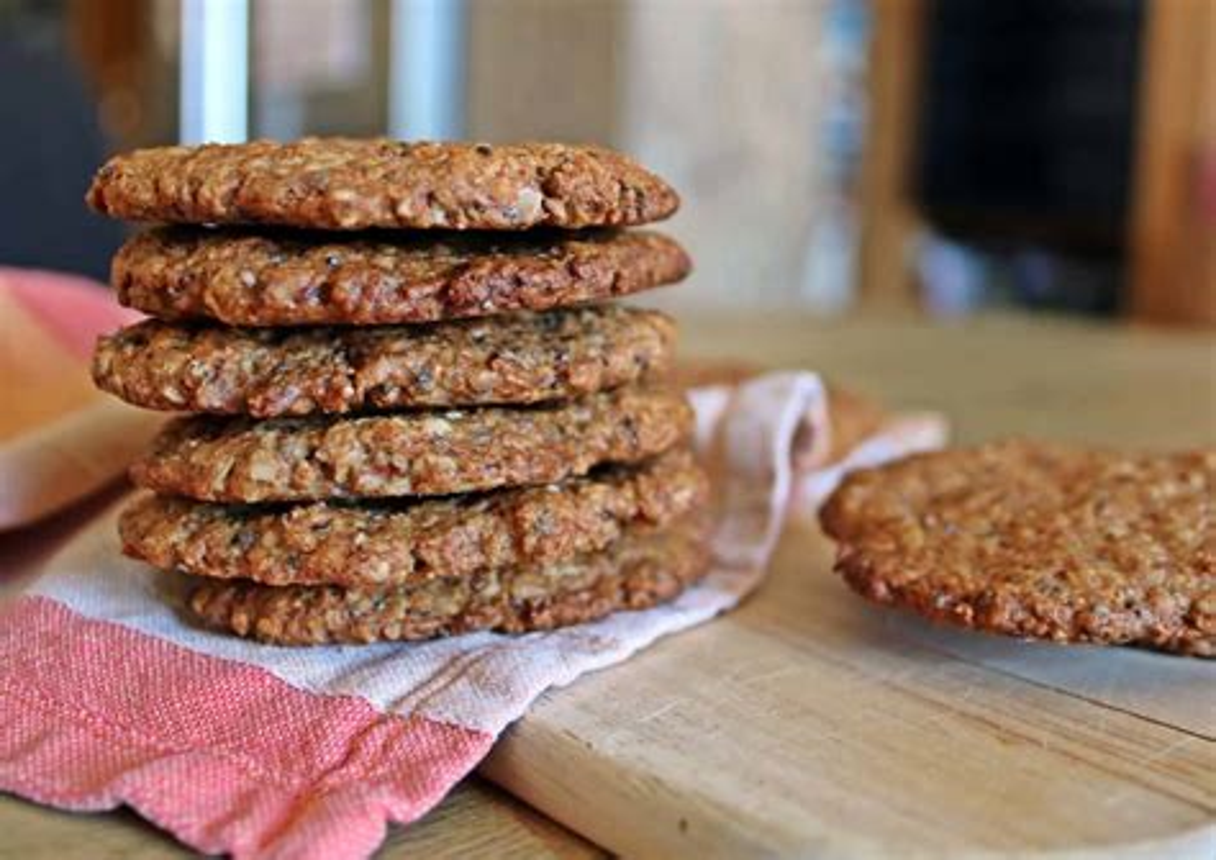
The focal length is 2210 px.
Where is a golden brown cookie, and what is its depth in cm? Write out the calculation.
Position in the image: (380, 186)
Edge pixels: (93, 180), (673, 191)
Apparent span = √((673 - 93)² + (191 - 180)²) = 580 px
Physical span ≈ 8.7 cm
Distance from the camera = focal length · physical span / apparent span = 2210 · 8.7 / 580 = 33.1 cm
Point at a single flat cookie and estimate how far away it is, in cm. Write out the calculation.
Position in the image: (411, 527)
Edge pixels: (129, 553), (704, 501)
Apparent span = √((704 - 129)² + (553 - 501)²) = 577 px
Physical span ≈ 9.0 cm
Distance from the camera = focal length · physical span / apparent span = 2210 · 9.0 / 577 = 34.5 cm
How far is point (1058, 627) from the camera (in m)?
0.335
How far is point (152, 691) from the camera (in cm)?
33.4
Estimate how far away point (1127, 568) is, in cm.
34.9
